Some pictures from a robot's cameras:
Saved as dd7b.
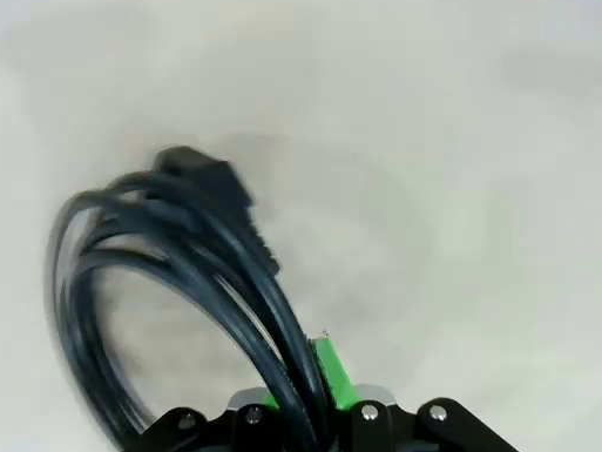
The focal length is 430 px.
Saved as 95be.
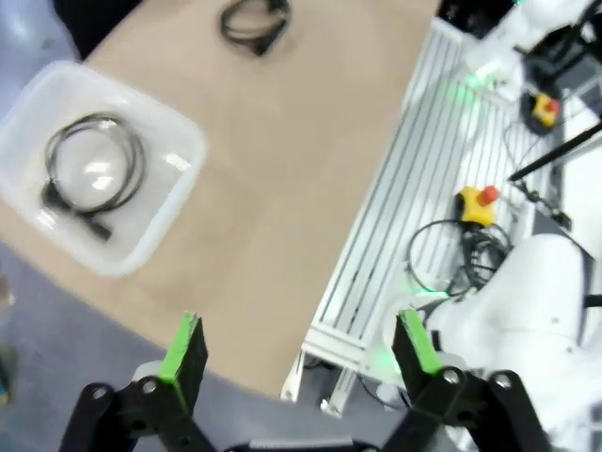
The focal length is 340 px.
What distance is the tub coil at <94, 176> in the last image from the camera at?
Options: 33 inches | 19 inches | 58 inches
19 inches
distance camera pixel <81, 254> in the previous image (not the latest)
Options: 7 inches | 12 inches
7 inches
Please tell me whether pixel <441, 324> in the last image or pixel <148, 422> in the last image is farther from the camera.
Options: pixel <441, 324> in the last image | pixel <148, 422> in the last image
pixel <441, 324> in the last image
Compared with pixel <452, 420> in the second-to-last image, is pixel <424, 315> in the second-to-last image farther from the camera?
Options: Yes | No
Yes
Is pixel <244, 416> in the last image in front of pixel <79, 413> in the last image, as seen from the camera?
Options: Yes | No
No
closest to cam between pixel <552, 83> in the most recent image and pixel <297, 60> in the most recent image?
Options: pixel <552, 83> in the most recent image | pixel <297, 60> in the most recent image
pixel <297, 60> in the most recent image
